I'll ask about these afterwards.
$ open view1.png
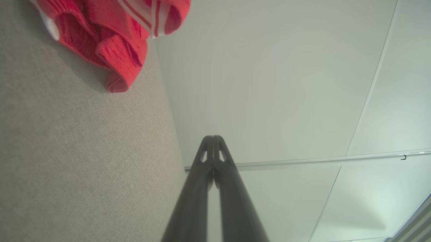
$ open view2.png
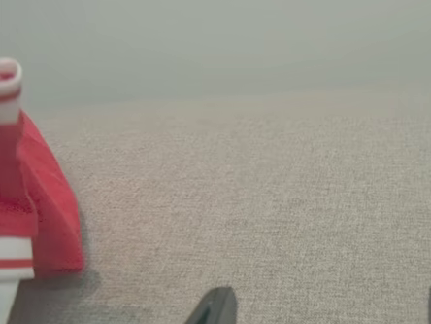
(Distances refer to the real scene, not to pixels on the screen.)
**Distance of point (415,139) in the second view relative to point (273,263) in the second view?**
142 millimetres

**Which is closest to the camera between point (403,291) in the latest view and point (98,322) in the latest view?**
Point (403,291) in the latest view

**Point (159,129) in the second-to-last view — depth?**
357 millimetres

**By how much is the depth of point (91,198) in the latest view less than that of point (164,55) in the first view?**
384 millimetres

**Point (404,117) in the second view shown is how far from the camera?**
333 millimetres

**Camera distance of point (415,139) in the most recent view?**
295 millimetres

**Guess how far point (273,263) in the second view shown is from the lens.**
217 millimetres

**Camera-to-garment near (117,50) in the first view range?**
152 millimetres

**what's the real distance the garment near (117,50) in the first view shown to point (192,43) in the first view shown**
587 millimetres

